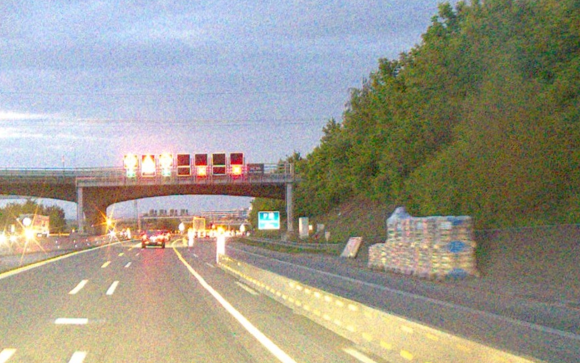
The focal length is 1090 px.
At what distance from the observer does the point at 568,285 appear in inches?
1050

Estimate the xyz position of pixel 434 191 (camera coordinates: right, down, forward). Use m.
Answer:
(5.73, 0.42, 44.50)

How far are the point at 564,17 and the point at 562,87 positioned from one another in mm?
12102

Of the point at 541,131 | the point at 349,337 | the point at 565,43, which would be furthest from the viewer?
the point at 565,43

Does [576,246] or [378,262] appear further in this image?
[378,262]

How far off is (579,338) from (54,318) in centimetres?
838

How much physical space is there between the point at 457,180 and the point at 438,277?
418 inches

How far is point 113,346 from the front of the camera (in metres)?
14.2

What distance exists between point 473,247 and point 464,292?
547cm

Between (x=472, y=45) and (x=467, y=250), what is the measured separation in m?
30.8

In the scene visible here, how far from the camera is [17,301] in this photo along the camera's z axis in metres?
22.5

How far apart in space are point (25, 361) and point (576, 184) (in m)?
22.2

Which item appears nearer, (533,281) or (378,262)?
(533,281)

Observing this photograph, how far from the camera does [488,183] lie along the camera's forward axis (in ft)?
136

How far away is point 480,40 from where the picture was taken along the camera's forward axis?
56.2 metres

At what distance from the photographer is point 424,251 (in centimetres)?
3507

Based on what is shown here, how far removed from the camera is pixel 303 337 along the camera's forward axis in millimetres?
15810

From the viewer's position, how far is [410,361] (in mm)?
11997

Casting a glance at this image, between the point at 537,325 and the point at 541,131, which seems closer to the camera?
the point at 537,325

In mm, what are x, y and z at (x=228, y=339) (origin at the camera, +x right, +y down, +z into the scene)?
(-846, 2088, 15032)

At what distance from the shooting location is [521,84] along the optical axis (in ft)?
131

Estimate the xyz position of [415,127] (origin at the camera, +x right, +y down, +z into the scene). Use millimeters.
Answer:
(5859, -2431, 52579)

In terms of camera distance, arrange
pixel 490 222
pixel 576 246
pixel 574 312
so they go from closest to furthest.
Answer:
pixel 574 312 → pixel 576 246 → pixel 490 222
